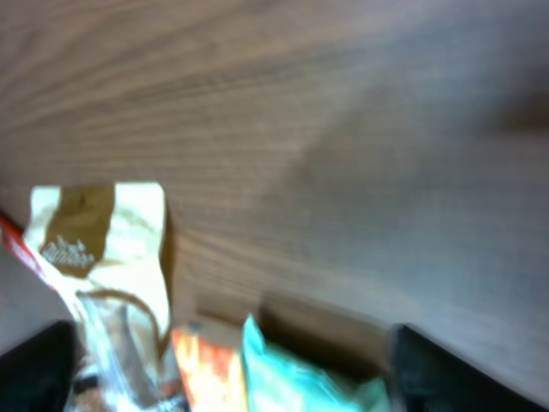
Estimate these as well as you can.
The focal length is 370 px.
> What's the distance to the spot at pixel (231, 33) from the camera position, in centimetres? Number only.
16.0
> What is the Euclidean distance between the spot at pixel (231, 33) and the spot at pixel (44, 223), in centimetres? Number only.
20.8
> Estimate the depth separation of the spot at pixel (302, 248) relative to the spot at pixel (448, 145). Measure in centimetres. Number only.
4.5
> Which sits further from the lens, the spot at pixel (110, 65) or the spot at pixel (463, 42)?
spot at pixel (110, 65)
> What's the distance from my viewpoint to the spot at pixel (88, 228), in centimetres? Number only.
23.7
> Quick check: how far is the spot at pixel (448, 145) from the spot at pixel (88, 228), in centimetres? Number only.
21.3
